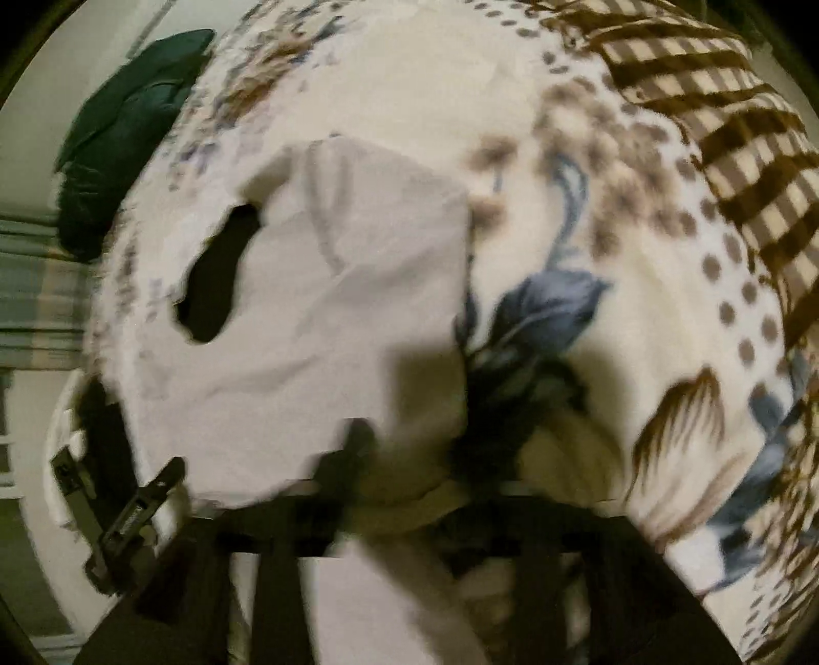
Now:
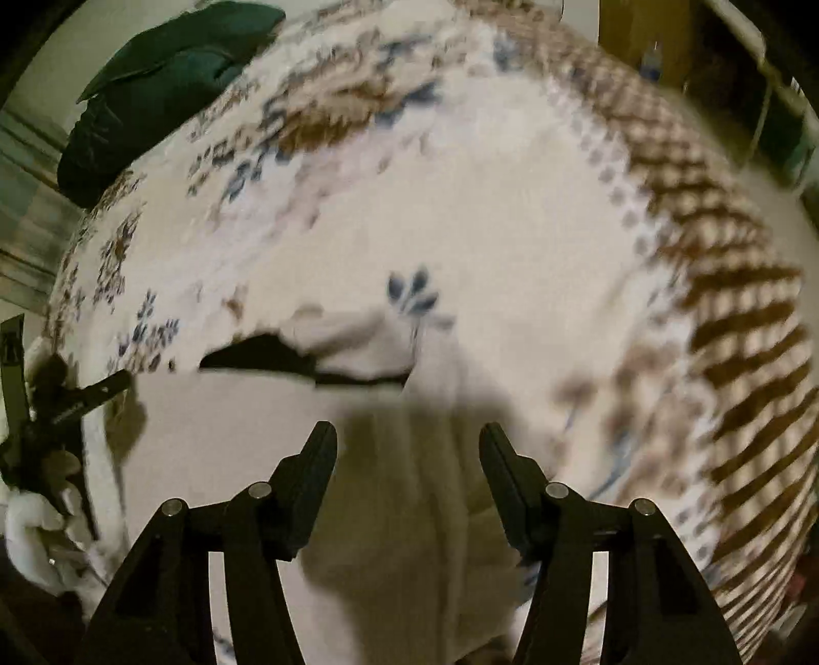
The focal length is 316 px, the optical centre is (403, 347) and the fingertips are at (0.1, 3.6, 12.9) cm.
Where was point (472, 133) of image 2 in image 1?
[366, 33]
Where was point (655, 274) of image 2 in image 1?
[543, 43]
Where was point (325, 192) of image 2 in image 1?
[263, 127]
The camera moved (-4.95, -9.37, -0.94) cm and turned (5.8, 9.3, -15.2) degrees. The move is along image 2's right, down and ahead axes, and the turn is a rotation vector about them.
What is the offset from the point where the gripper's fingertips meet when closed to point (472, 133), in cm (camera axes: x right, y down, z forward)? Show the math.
Match in image 1: (366, 33)
Lens distortion: too large to triangulate
Depth: about 21.5 cm
Right of the camera: about 5.8 cm
Down from the camera: about -17.9 cm
Offset = (right, down, depth) - fingertips = (5.8, -17.9, 21.5) - (0.1, 3.6, 12.9) = (5.7, -21.5, 8.6) cm
Would the fingertips close on that exact spot? no
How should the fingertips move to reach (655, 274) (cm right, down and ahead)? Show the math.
Match in image 1: (543, 43)
Lens distortion: too large to triangulate
Depth: about 14.2 cm
Right of the camera: about 15.4 cm
Down from the camera: about -4.5 cm
Offset = (right, down, depth) - fingertips = (15.4, -4.5, 14.2) - (0.1, 3.6, 12.9) = (15.3, -8.1, 1.3) cm
Would the fingertips close on that exact spot? no
